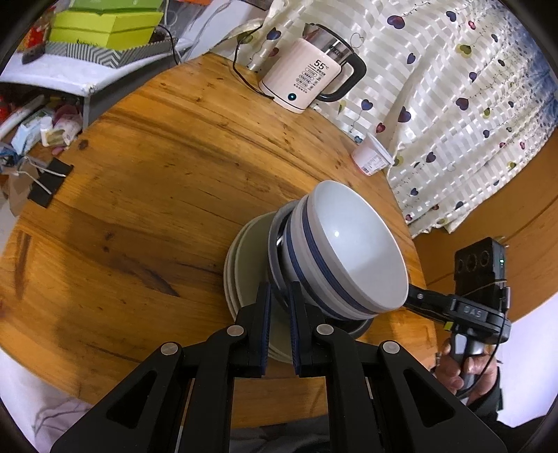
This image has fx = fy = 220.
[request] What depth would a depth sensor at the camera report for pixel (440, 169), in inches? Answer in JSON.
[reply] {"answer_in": 32.4}
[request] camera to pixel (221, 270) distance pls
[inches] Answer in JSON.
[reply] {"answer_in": 7.2}
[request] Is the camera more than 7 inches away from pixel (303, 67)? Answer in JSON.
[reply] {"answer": true}
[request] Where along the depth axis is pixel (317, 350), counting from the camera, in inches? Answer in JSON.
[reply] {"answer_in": 2.9}
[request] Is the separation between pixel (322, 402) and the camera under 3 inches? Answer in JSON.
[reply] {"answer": false}
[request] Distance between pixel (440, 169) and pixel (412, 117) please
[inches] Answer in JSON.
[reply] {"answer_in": 17.2}
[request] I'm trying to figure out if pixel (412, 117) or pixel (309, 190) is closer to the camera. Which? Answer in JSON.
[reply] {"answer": "pixel (309, 190)"}
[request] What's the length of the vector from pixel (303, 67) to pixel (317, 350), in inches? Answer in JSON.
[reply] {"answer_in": 20.7}
